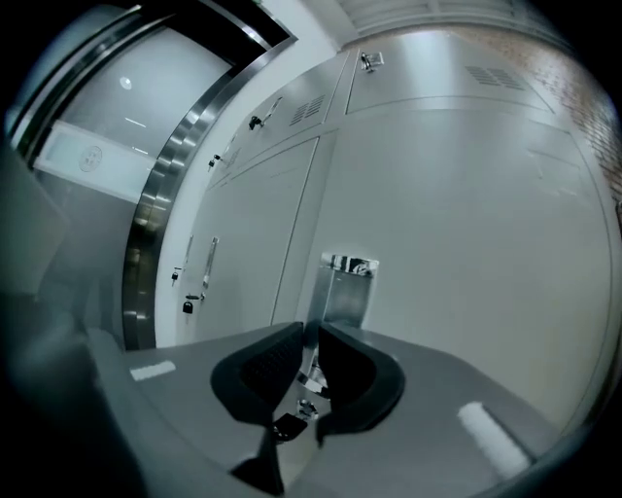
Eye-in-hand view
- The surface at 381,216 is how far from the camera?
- 10.6 centimeters
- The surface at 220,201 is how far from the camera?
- 33.7 centimeters
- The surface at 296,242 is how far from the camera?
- 15.1 centimeters
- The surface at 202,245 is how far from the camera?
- 35.6 centimeters
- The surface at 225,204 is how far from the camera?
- 30.3 centimeters
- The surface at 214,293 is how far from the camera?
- 25.3 centimeters
